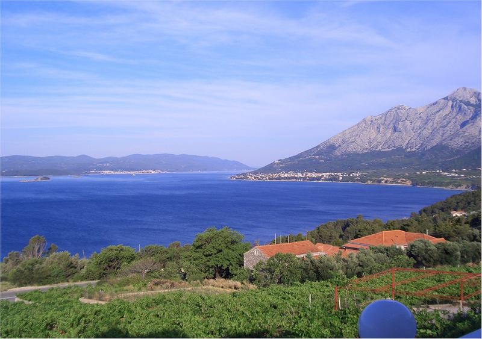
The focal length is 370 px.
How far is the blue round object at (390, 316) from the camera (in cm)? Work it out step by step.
Edge pixels: (357, 322), (416, 322)
True size ≈ 33.0 cm
Size in pixels = 416 − 357 = 59 px
Depth = focal length × true size / size in pixels = 370 × 33.0 / 59 = 206.9 cm
